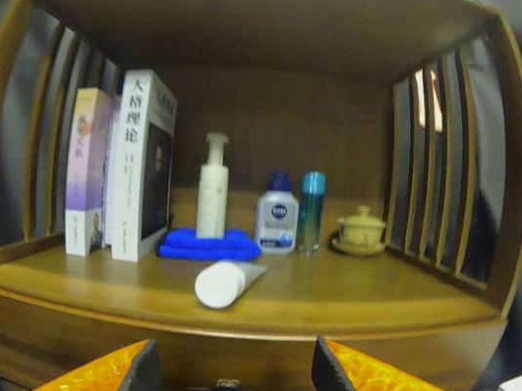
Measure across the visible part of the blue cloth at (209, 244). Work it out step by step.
Physical span ≈ 12.3 cm
Opposite edges: (161, 243), (258, 245)
Span in the image = √((258 - 161)² + (245 - 243)²) = 97 px
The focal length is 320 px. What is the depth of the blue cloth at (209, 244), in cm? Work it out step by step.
Distance = focal length × physical span / span in the image = 320 × 12.3 / 97 = 40.6 cm
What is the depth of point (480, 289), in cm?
26.6
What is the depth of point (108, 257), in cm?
35.7
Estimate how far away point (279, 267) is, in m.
0.390
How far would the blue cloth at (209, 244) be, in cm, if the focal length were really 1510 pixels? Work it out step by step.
Distance = focal length × physical span / span in the image = 1510 × 12.3 / 97 = 191.5 cm
